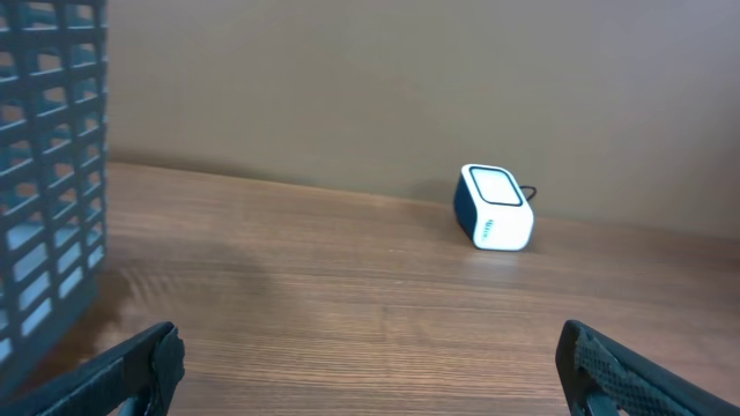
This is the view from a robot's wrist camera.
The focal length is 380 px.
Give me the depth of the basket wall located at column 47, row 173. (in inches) It's about 8.6 in away.
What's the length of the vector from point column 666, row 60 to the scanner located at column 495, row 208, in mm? About 383 mm.
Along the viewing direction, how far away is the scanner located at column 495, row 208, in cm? I'd estimate 52.4 cm.
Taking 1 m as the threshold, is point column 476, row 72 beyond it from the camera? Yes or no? no
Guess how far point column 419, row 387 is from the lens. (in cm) Depth: 31.2 cm.
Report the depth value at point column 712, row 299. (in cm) Estimated at 52.7 cm.
